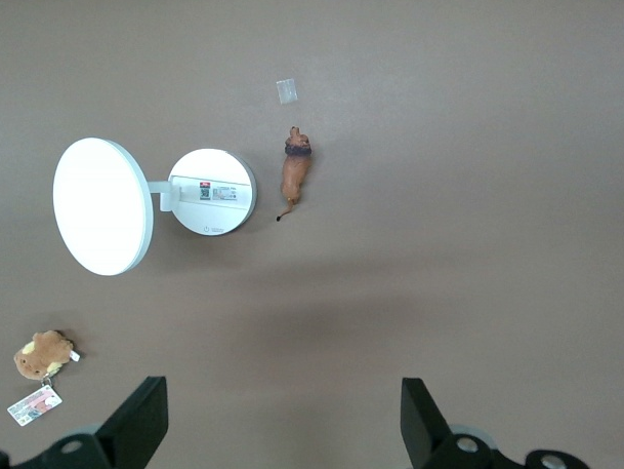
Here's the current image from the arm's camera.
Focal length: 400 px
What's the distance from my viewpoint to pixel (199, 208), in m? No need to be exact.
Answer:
0.54
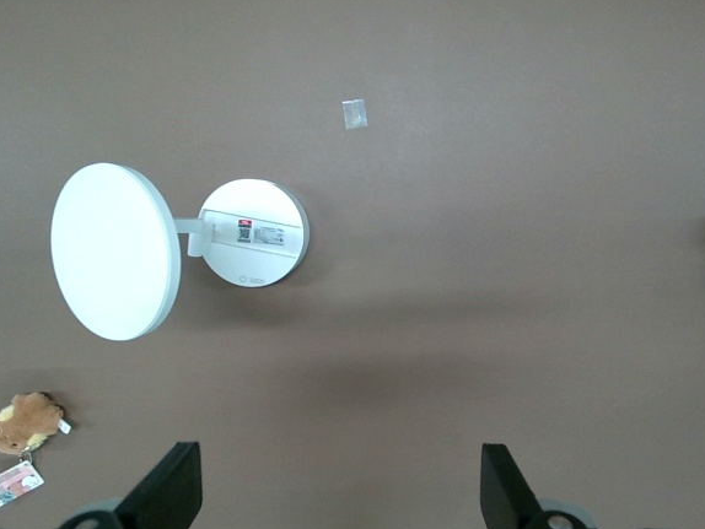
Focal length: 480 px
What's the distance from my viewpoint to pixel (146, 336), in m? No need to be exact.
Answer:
0.58
